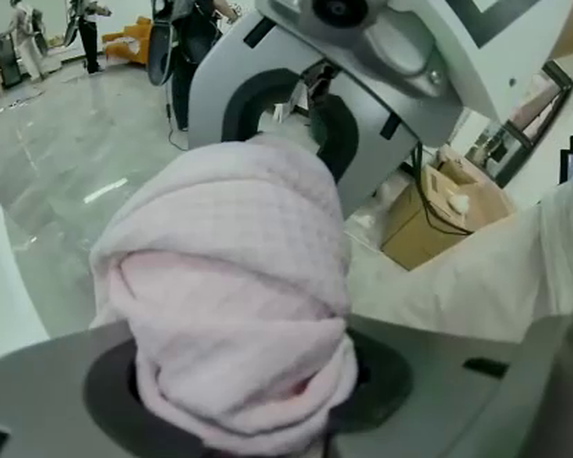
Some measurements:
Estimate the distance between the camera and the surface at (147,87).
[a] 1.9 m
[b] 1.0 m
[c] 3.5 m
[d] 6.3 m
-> [a]
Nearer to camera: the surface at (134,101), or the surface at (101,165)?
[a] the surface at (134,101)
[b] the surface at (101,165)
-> [b]
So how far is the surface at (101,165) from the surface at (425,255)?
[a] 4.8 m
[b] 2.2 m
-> [b]
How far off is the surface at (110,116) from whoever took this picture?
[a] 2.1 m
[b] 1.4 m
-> [b]
